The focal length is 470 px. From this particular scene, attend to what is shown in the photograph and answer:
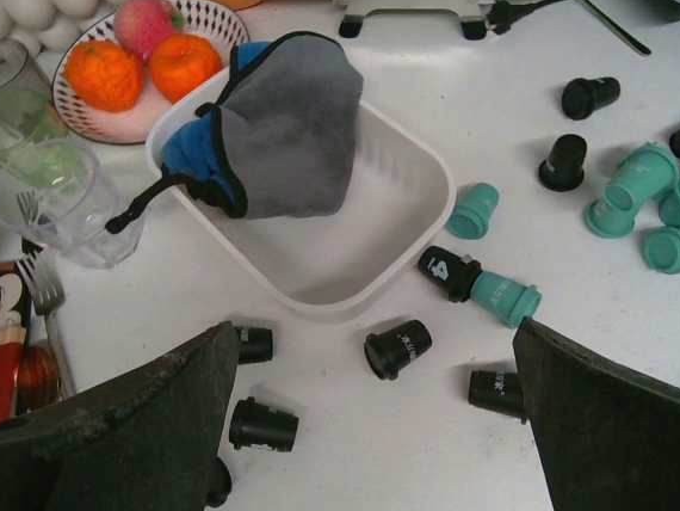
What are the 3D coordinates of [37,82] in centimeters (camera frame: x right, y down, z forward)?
(-29.0, -16.5, 45.0)

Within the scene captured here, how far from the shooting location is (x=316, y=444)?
329mm

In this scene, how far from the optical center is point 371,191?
417mm

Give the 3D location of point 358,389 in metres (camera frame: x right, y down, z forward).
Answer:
(0.014, 0.099, 0.343)

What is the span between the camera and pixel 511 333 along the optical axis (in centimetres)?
34.8

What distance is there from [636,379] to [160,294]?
1.232ft

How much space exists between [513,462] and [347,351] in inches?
5.42

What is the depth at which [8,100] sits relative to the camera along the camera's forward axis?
0.424 meters

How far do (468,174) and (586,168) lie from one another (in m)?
0.101

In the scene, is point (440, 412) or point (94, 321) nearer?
point (440, 412)

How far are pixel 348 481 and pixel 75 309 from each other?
27.1cm

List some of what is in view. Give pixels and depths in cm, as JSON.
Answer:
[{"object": "grey-and-blue drawstring pouch", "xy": [278, 119], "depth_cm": 40.2}, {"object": "white worktop", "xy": [356, 478], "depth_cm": 31.7}, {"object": "white rounded plastic storage basket", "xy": [321, 294], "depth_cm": 38.0}]

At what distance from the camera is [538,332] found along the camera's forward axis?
0.121 metres

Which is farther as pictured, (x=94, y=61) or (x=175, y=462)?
(x=94, y=61)

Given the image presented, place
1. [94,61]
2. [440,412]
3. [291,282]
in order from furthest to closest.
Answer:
[94,61], [291,282], [440,412]

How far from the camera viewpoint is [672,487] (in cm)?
7.1

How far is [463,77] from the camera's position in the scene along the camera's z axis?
0.466 meters

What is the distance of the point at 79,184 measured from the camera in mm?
397
